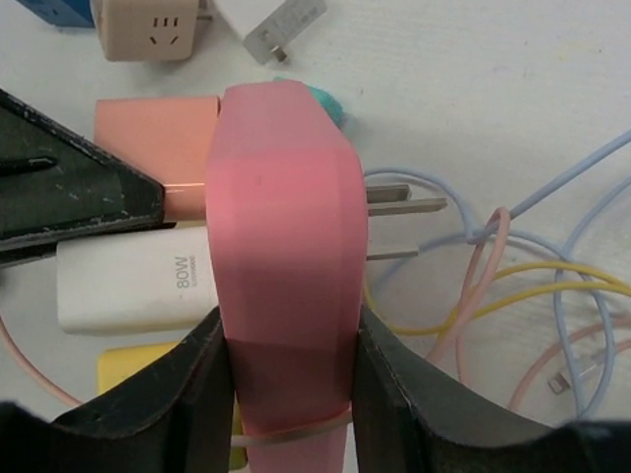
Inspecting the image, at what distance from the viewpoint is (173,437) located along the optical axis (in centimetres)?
7.0

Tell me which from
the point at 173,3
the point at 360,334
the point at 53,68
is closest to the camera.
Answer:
the point at 360,334

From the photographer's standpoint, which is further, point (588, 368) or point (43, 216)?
point (588, 368)

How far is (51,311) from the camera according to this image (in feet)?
1.19

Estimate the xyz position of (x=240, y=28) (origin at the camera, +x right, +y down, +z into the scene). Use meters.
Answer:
(-0.045, -0.124, 0.319)

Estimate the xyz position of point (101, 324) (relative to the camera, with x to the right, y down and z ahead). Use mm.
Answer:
(-65, 27, 159)

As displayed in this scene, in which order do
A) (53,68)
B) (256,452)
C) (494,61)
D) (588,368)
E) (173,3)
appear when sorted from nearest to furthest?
(256,452) < (588,368) < (494,61) < (173,3) < (53,68)

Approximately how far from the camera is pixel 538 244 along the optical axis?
0.821ft

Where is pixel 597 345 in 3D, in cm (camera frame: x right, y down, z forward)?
(12.2, 4.7, 23.1)

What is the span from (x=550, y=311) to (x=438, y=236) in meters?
0.06

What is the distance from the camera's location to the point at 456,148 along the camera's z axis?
0.28 metres

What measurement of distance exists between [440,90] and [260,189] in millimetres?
220

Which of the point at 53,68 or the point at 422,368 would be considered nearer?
the point at 422,368

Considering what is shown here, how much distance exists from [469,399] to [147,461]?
4.8 centimetres

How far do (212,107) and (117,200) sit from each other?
4.5 cm

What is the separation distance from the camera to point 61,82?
41.9 cm

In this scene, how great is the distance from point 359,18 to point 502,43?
87mm

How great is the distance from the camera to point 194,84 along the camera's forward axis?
36.1 cm

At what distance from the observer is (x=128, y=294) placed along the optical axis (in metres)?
0.16

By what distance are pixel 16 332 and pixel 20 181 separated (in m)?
0.27

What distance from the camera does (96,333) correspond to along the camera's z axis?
0.535 feet

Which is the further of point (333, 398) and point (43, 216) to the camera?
point (43, 216)

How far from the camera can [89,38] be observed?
41.8 cm
